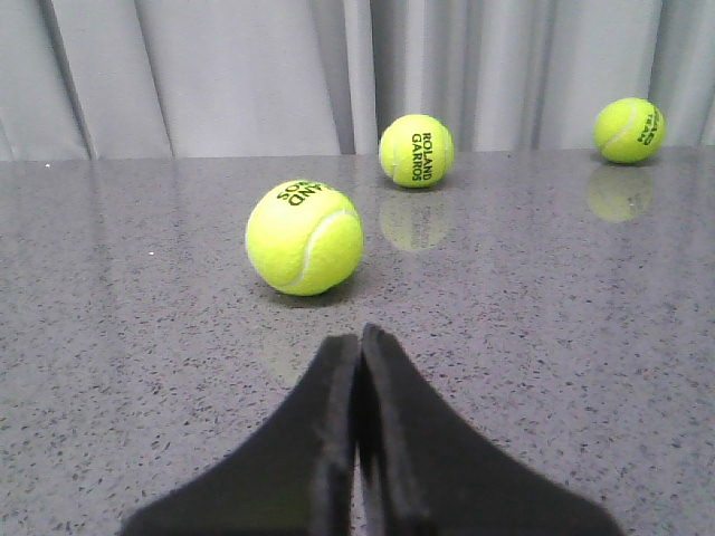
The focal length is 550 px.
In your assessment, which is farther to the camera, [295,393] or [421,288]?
[421,288]

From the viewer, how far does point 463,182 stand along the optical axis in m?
0.531

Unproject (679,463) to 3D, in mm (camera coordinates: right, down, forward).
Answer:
(118, 81, 202)

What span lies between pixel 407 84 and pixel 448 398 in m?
0.453

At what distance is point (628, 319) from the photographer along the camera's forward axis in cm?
29.4

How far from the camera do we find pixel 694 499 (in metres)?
0.188

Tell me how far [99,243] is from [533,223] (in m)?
0.333

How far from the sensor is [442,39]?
23.75 inches

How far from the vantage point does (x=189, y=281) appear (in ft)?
1.163

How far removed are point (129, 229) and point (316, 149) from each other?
26.1cm

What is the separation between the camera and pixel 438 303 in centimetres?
31.7

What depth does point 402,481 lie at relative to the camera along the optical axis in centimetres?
6.8

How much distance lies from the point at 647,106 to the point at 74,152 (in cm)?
62.8

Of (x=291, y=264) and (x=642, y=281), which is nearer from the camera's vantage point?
(x=291, y=264)

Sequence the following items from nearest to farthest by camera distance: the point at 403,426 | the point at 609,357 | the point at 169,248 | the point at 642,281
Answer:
the point at 403,426
the point at 609,357
the point at 642,281
the point at 169,248

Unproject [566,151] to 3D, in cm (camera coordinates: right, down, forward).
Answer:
(23.8, -10.5, 63.0)

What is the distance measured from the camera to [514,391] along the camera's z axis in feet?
0.799

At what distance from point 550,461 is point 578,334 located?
0.094m

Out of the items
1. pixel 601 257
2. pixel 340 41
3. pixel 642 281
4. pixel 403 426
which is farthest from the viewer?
pixel 340 41

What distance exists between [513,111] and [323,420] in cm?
59.4

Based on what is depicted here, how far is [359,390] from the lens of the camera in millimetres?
106

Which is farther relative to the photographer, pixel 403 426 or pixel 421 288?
pixel 421 288

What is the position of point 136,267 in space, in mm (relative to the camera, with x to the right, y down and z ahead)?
(-152, 17, 377)
